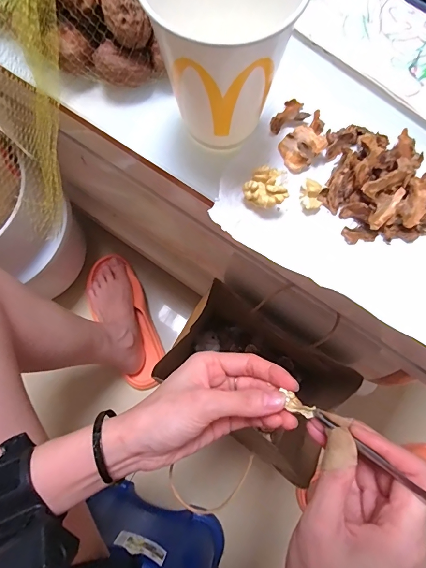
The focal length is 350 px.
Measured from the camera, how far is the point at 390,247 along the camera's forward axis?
0.239m

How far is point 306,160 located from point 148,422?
211 mm

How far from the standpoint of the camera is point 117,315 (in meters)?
0.636

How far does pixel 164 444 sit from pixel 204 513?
500 mm

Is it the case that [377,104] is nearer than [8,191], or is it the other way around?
[377,104]

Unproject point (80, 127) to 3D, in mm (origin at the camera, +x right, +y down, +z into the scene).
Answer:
(-184, -218, 493)

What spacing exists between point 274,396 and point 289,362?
16.42 inches

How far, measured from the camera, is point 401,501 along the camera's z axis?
0.635ft

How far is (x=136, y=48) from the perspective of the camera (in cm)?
24.2

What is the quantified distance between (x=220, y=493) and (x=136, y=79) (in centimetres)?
67.5

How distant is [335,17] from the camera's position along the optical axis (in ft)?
0.932

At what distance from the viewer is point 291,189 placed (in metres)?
0.249

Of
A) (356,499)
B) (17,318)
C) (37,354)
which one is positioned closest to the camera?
(356,499)

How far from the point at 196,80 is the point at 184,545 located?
2.143 feet

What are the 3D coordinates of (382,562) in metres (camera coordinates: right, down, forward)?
(0.089, 0.146, 0.184)

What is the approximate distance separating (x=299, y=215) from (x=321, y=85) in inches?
4.35

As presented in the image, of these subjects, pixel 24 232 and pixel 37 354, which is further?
pixel 24 232

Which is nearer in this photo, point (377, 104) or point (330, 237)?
point (330, 237)

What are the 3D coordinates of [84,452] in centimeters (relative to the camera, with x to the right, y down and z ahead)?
(-9.1, 11.9, 25.0)

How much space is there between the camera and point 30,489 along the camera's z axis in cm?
24.3

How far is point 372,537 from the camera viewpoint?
7.47 inches

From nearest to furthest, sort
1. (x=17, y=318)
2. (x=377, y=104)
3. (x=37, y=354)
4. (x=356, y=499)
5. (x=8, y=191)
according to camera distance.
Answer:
(x=356, y=499)
(x=377, y=104)
(x=17, y=318)
(x=37, y=354)
(x=8, y=191)

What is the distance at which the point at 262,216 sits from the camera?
0.245 m
